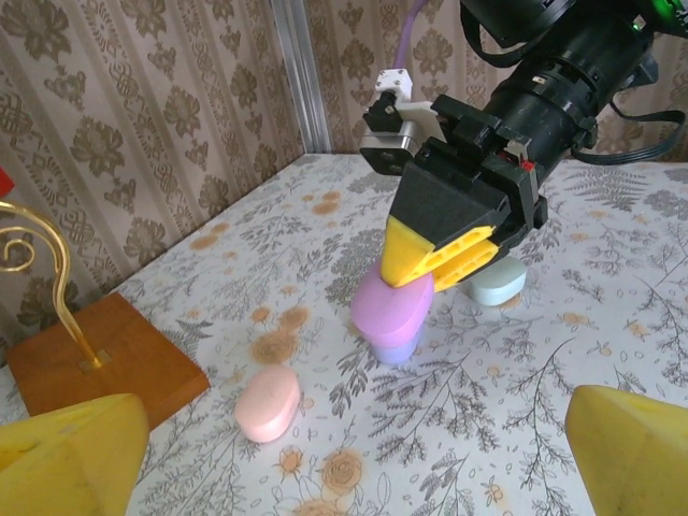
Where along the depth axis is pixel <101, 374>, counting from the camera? It's about 0.375 m away.
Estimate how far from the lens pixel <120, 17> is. About 0.514 m from the camera.
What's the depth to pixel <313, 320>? 0.417 m from the camera.
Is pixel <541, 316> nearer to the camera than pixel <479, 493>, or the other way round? Pixel <479, 493>, by the look of it.
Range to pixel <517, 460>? 0.268 m.
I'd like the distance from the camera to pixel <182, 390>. About 0.346 m.
